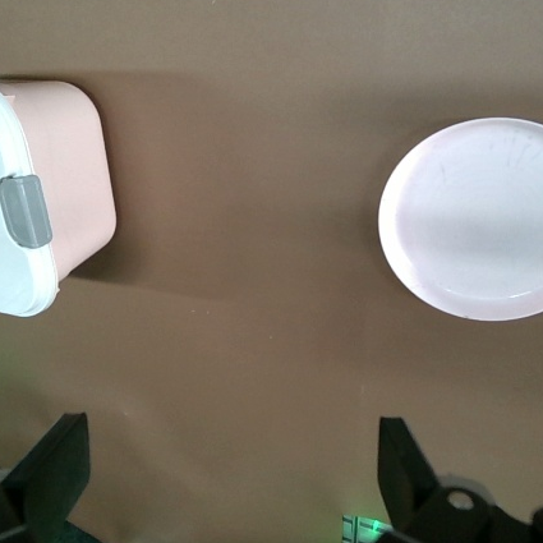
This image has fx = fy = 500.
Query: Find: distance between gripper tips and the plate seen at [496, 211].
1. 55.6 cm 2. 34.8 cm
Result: 2
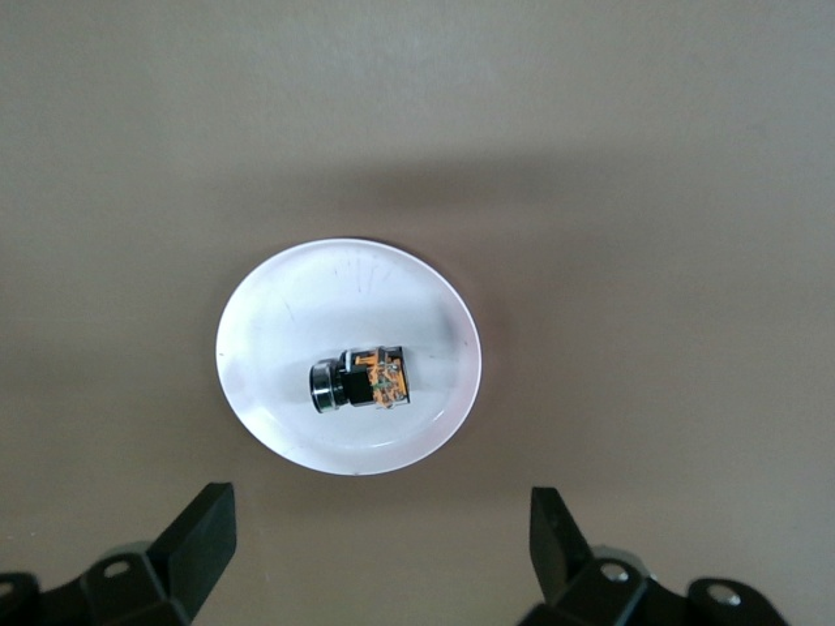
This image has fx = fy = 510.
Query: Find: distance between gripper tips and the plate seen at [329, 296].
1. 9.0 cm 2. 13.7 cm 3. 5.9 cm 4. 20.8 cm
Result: 4
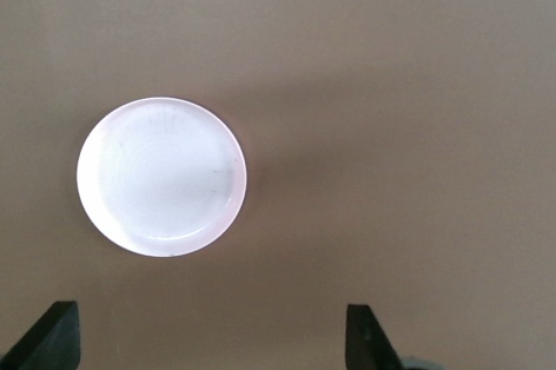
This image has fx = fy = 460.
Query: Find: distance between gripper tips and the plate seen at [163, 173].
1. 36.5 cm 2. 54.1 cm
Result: 1
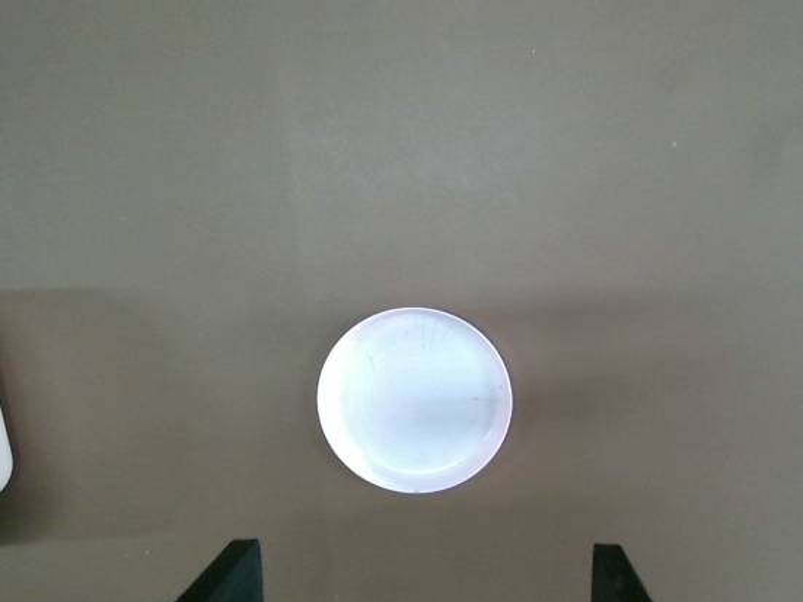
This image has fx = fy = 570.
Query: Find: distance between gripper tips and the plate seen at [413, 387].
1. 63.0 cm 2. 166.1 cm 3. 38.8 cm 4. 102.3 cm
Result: 3
